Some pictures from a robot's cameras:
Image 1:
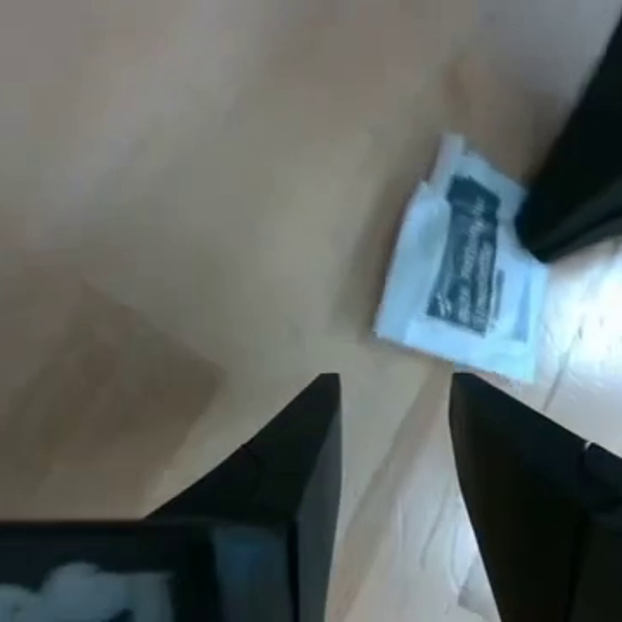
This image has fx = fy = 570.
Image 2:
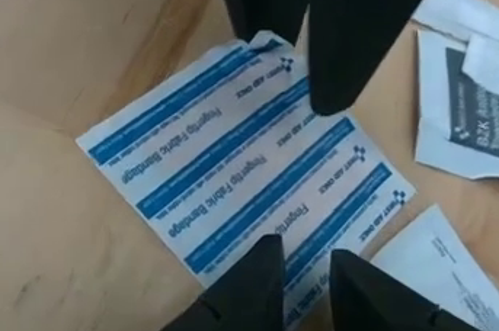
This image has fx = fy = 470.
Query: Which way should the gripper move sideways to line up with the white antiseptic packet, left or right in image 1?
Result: right
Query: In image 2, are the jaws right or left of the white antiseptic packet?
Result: left
